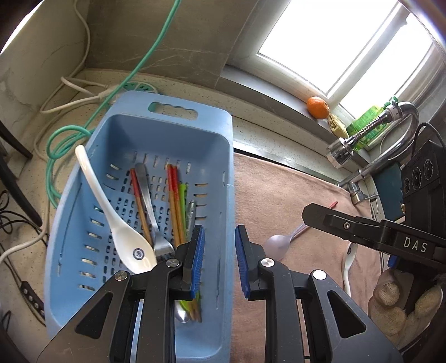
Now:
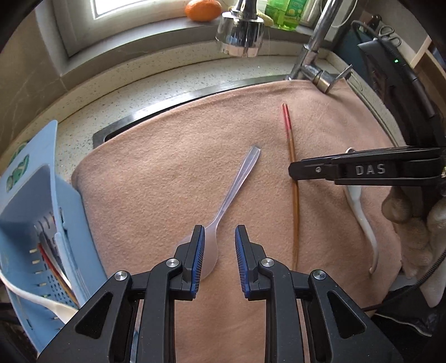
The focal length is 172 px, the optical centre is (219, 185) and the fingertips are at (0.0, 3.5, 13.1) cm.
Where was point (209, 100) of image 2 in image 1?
[302, 175]
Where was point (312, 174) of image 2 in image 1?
[335, 228]
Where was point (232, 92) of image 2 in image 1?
[313, 178]
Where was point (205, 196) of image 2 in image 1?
[288, 222]
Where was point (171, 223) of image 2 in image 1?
[270, 225]
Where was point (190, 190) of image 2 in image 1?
[283, 215]
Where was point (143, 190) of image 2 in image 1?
[262, 199]
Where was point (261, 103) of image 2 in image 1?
[322, 192]
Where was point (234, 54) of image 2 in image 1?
[330, 161]
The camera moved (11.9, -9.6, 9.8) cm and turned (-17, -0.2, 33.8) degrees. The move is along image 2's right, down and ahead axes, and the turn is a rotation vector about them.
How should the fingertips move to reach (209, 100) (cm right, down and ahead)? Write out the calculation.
Same point in image 1: (302, 175)
Lens distortion: too large to triangulate
Estimated depth ≈ 19.4 cm
Right of the camera ≈ -1.3 cm
Down from the camera ≈ -10.6 cm
Offset = (right, down, depth) − fingertips = (-1.3, -10.6, 19.4) − (0.0, 3.5, 13.1) = (-1.3, -14.1, 6.3) cm
Between the fingers? no
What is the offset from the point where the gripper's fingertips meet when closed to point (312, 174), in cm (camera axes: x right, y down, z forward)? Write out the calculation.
Same point in image 1: (335, 228)
Lens distortion: too large to triangulate
Estimated depth ≈ 14.0 cm
Right of the camera ≈ 8.4 cm
Down from the camera ≈ -1.0 cm
Offset = (right, down, depth) − fingertips = (8.4, -1.0, 14.0) − (0.0, 3.5, 13.1) = (8.4, -4.5, 0.9) cm
Between the fingers? no
